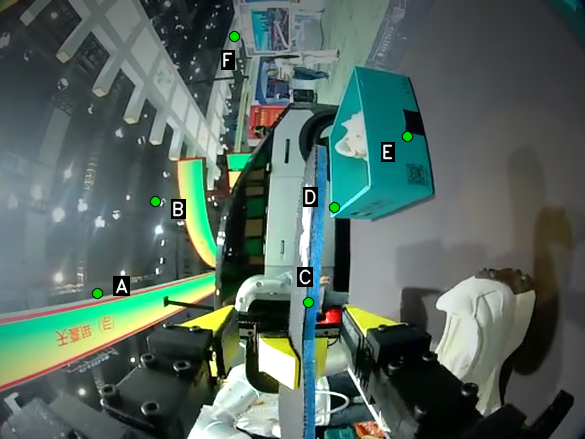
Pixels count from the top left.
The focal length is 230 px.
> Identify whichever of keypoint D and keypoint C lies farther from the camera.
keypoint D
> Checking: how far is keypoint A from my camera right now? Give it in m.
about 4.06 metres
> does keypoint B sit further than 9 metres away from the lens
no
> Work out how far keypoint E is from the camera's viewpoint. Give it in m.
about 0.40 metres
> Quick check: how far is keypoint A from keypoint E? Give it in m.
about 6.58 metres
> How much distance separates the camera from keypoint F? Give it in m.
about 6.88 metres
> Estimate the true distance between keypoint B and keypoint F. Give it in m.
about 6.96 metres
